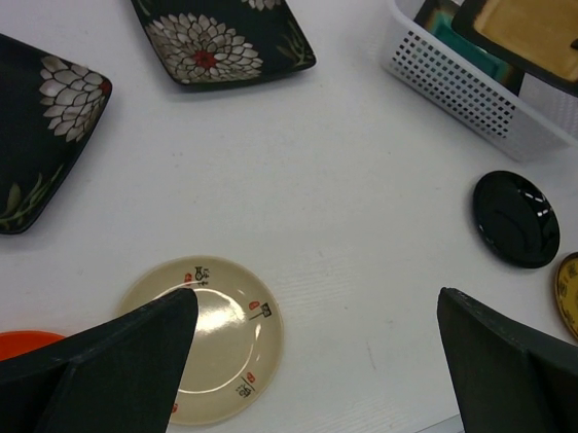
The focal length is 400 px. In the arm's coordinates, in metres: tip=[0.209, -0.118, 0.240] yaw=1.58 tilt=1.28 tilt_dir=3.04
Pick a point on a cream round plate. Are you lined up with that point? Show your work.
Cream round plate: pixel (237, 349)
Where the gripper would land if it went straight down: (234, 365)
Offset right in the picture ~ 0.000 m
Offset up in the picture ~ 0.015 m
Picture right, in the arm's axes = (cos(yaw), sin(yaw)) = (cos(1.58), sin(1.58)) = (-0.009, 1.000)
Picture up, in the arm's axes = (-sin(yaw), cos(yaw)) = (-1.000, -0.009)
Move = offset right * picture right + offset up * picture up = 0.000 * (-0.009, 1.000) + 0.015 * (-1.000, -0.009) = (-0.015, 0.000) m
Target = tip + move = (0.209, -0.118) + (-0.015, 0.000) = (0.194, -0.118) m
Length of the move = sqrt((-0.015)**2 + 0.000**2) = 0.015 m
Lined up (within 0.02 m)? 0.015 < 0.02, so yes
